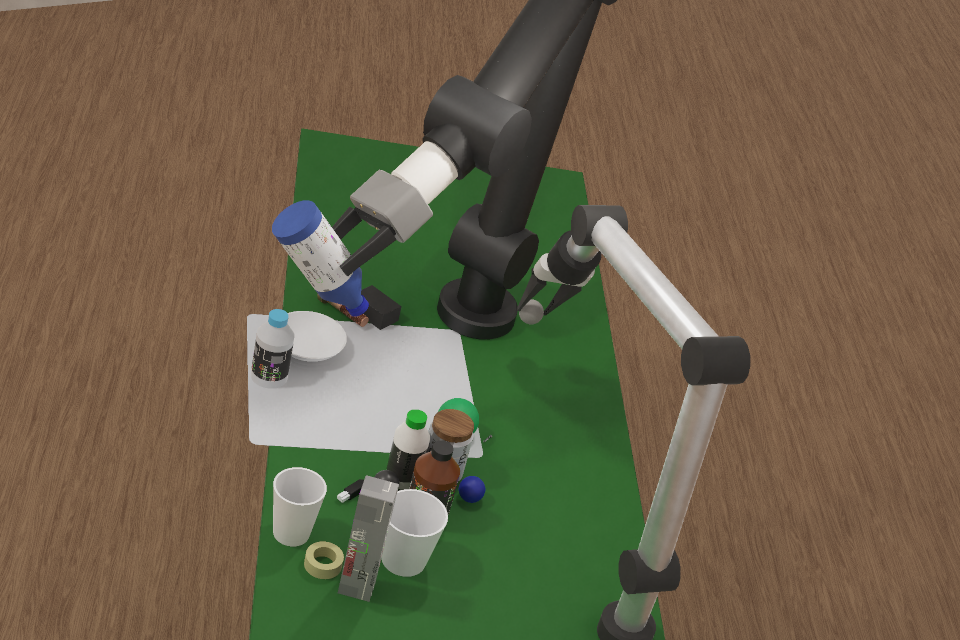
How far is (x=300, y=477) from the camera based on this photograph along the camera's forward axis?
6.939 feet

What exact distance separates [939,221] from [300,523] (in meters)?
3.388

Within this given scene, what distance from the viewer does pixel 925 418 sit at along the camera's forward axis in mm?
4057

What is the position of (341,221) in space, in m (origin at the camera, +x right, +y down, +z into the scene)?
(-0.192, -0.137, 2.103)

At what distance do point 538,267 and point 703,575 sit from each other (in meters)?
1.367

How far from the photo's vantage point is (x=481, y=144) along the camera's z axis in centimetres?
207.7

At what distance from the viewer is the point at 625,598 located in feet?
6.732

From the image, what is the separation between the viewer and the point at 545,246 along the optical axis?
112.00 inches

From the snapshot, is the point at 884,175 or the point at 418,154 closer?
the point at 418,154

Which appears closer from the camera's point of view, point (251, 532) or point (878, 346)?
point (251, 532)

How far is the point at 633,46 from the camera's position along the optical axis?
5.479 meters

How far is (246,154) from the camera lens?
4388 millimetres

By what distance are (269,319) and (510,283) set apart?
43.4 centimetres

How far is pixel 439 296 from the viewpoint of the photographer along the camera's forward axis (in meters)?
2.608

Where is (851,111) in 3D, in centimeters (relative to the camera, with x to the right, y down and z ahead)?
(133.3, -74.8, 542.9)

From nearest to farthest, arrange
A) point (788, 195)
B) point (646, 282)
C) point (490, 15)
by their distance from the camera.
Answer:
point (646, 282)
point (788, 195)
point (490, 15)

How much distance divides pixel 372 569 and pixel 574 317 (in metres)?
0.802
